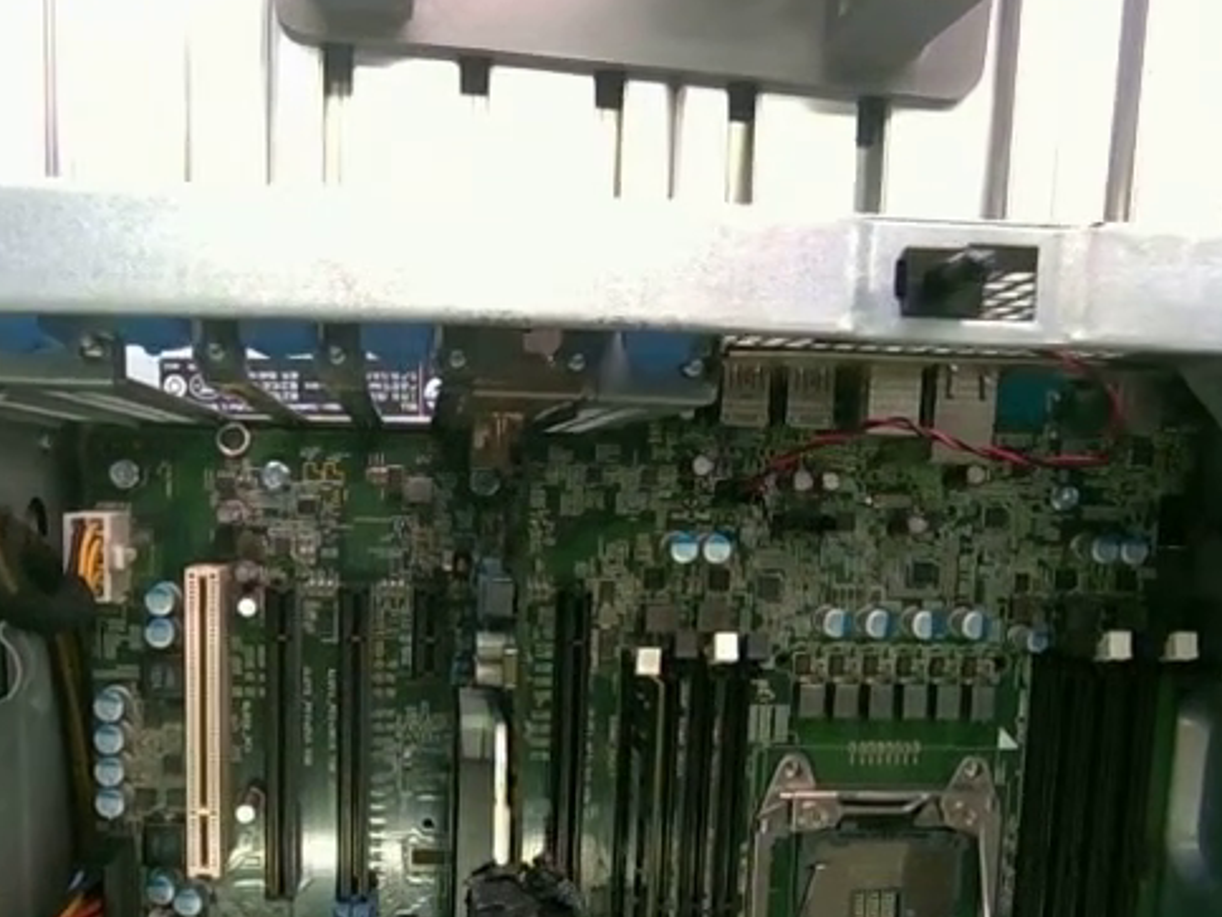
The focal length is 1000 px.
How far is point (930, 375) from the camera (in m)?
0.255
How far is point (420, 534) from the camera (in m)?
0.281
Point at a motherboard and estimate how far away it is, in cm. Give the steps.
Pixel: (700, 663)
Edge pixels: (97, 693), (1026, 707)
Size in pixels = √((1026 − 97)² + (707 − 693)²) = 929 px
True size ≈ 27.0 cm
Distance from the camera = focal length × true size ÷ size in pixels = 1000 × 27.0 ÷ 929 = 29.1 cm
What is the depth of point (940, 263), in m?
0.130
